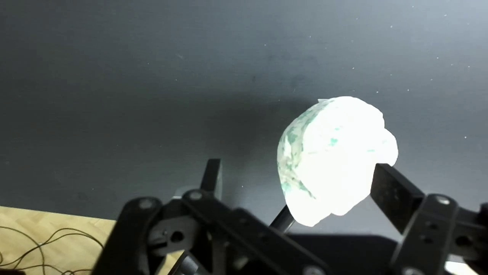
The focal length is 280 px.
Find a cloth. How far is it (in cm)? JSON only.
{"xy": [341, 157], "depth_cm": 25.2}
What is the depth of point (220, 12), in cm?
39.5
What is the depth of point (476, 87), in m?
0.423
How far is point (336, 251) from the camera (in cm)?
8.8
